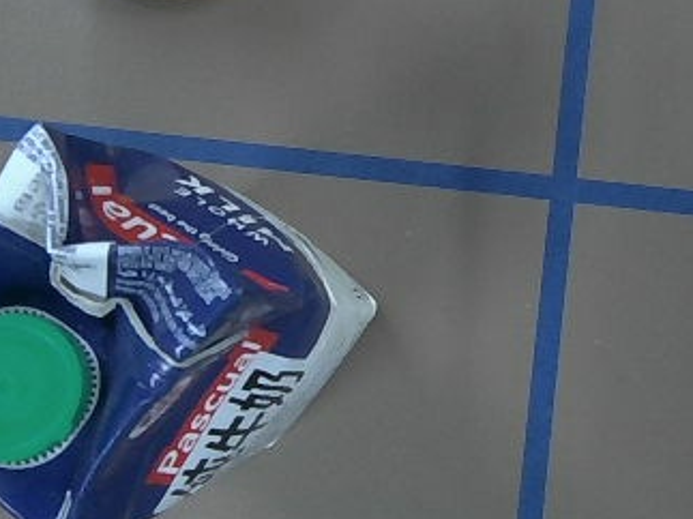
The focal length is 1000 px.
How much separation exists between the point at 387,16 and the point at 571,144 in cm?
9.2

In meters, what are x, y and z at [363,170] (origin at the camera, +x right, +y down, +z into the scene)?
(0.007, -0.036, 0.403)

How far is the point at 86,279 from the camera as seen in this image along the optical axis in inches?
8.44

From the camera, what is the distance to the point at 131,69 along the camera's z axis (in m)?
0.416

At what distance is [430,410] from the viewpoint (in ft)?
1.295

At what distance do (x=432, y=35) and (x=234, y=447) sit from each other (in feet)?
0.646

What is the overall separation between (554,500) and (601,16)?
0.195m

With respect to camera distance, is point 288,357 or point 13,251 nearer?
point 13,251

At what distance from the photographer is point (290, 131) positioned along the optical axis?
40.7 cm

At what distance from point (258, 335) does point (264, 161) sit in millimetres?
168

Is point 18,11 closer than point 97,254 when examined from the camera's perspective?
No

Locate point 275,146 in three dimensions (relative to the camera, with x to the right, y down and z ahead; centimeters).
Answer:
(-2.8, -4.6, 40.7)

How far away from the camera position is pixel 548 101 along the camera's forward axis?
0.396 m

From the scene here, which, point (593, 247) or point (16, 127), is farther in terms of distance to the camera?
point (16, 127)

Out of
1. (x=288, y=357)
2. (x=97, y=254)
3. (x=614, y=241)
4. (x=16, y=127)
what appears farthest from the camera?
(x=16, y=127)

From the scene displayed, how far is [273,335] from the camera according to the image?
25.8cm

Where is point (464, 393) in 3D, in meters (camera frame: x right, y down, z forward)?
(0.047, 0.053, 0.394)

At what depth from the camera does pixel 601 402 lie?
1.270 feet

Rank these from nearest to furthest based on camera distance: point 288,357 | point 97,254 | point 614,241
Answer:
point 97,254, point 288,357, point 614,241

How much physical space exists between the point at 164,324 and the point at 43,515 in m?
0.049

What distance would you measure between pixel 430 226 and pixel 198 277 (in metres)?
0.204

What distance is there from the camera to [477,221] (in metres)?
0.396

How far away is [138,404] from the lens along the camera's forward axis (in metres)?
0.207
